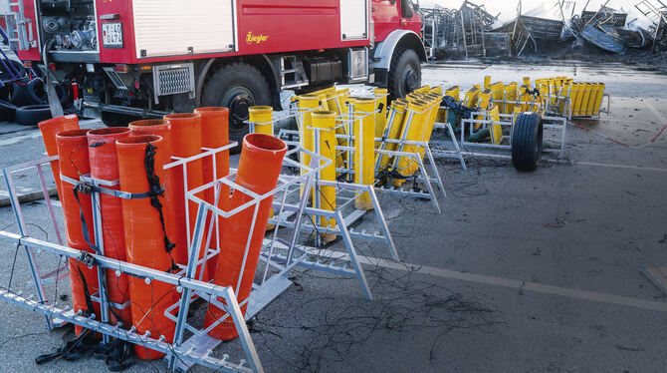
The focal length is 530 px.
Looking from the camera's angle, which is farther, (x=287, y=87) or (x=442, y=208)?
(x=287, y=87)

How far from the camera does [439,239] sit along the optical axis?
546 centimetres

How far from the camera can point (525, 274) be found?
4.70 metres

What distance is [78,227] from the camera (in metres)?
3.47

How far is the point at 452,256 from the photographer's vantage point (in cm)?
505

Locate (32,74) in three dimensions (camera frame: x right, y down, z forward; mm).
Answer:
(-7109, -2644, 12570)

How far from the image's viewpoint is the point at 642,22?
34.8 metres

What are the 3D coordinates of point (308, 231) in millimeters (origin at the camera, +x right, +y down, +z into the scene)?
(-278, 496, 5832)

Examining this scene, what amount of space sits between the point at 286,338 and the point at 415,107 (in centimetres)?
389

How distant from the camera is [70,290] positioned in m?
4.37

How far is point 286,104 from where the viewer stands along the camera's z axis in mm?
13375

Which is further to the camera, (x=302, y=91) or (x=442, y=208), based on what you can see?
(x=302, y=91)

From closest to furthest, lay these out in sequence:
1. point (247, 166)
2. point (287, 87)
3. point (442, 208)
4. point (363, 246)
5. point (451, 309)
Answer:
point (247, 166)
point (451, 309)
point (363, 246)
point (442, 208)
point (287, 87)

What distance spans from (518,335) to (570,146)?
6.72 meters

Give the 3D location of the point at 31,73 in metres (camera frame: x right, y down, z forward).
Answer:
(-7.15, -2.67, 12.59)

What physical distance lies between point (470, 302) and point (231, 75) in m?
6.06

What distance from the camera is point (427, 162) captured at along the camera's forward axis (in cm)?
853

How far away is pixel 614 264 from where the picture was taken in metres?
4.88

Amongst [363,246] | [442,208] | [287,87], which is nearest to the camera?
[363,246]

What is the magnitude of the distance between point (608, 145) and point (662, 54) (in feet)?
85.2

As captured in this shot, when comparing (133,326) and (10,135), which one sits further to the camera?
(10,135)

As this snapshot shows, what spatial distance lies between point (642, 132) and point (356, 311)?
361 inches

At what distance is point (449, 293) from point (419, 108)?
121 inches
